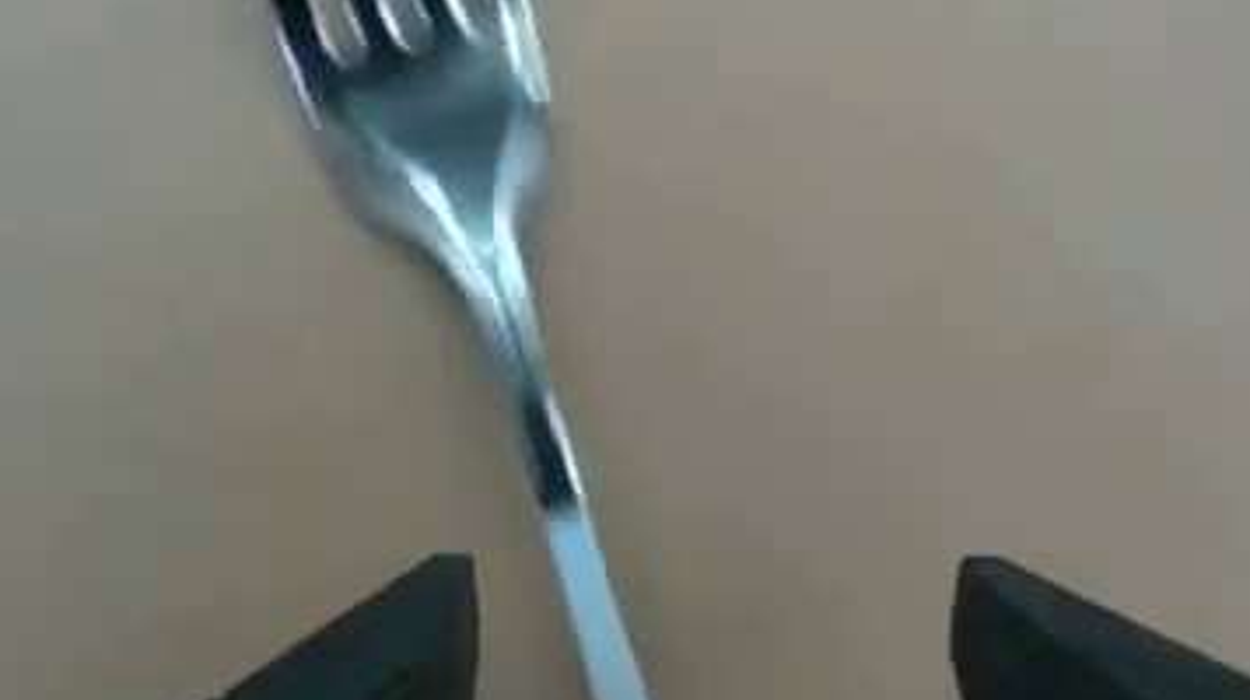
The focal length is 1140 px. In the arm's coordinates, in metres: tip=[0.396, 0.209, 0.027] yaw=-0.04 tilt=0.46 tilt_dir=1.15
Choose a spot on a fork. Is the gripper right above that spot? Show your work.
Fork: at (421, 99)
Where the gripper would land: (680, 590)
Gap right in the picture ~ -0.029 m
Gap up in the picture ~ 0.052 m
Picture right, in the arm's axes = (cos(yaw), sin(yaw)) = (cos(-0.04), sin(-0.04)) = (0.999, -0.040)
Picture up, in the arm's axes = (-sin(yaw), cos(yaw)) = (0.040, 0.999)
Move = gap right * picture right + gap up * picture up = -0.029 * (0.999, -0.040) + 0.052 * (0.040, 0.999) = (-0.027, 0.053) m
Goal = tip + move = (0.396, 0.209) + (-0.027, 0.053) = (0.369, 0.262) m
Length of the move = sqrt((-0.027)**2 + 0.053**2) = 0.059 m
Lined up (within 0.02 m)? 0.059 >= 0.02, so no
